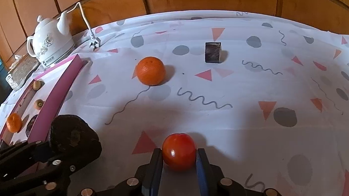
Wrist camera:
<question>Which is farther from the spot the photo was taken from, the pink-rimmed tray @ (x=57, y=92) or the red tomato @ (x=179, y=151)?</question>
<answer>pink-rimmed tray</answer>
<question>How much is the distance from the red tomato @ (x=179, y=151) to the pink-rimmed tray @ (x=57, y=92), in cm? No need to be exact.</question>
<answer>22</answer>
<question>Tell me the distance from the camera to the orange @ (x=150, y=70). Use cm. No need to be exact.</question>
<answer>19</answer>
